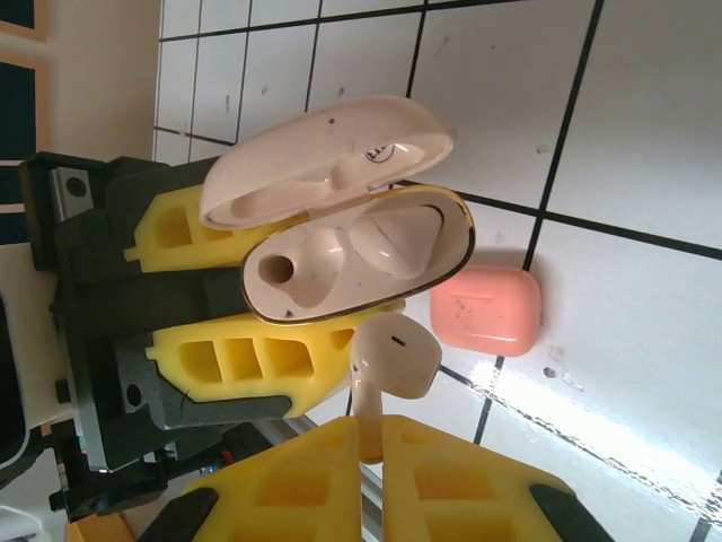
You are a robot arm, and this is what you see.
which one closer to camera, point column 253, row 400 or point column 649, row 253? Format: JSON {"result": "point column 253, row 400"}
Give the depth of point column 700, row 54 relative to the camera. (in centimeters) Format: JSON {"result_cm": 17.0}
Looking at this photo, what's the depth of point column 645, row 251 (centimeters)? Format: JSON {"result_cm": 18.6}
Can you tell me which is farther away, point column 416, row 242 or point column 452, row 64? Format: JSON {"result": "point column 452, row 64"}
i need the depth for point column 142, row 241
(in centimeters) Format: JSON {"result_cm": 11.6}
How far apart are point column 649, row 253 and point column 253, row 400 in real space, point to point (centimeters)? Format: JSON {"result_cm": 17.0}
